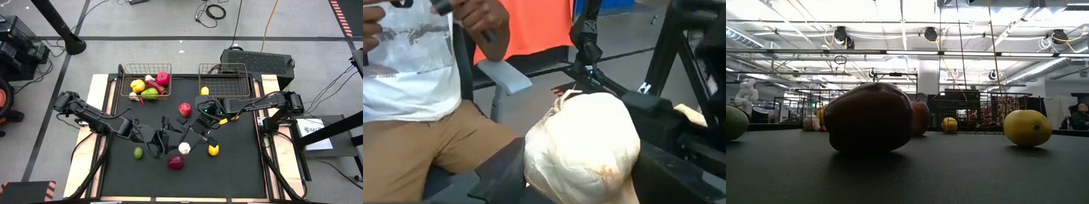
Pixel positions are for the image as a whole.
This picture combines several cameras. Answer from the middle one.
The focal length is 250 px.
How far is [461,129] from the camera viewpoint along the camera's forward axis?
79.1 centimetres

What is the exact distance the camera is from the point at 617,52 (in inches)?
137.28

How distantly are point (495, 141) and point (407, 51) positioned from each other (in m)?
0.343

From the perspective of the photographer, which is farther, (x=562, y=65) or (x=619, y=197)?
(x=562, y=65)

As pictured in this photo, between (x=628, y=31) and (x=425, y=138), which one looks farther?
(x=628, y=31)

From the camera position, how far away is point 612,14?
4773 mm

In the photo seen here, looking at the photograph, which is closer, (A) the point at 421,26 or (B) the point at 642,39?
(A) the point at 421,26

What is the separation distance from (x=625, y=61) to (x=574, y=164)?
11.594ft

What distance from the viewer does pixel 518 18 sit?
2.434 metres

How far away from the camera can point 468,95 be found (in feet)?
3.527

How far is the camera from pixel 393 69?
685 millimetres

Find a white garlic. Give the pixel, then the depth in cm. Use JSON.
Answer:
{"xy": [582, 163], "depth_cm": 8.4}

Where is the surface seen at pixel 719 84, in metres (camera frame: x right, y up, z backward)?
(0.089, 0.009, -0.124)

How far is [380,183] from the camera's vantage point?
1.957ft

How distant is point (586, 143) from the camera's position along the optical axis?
88 millimetres

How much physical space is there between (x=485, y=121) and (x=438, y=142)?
0.158m

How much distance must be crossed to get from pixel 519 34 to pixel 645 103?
243.9cm

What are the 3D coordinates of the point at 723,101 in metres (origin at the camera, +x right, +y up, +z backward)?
(0.097, 0.000, -0.131)
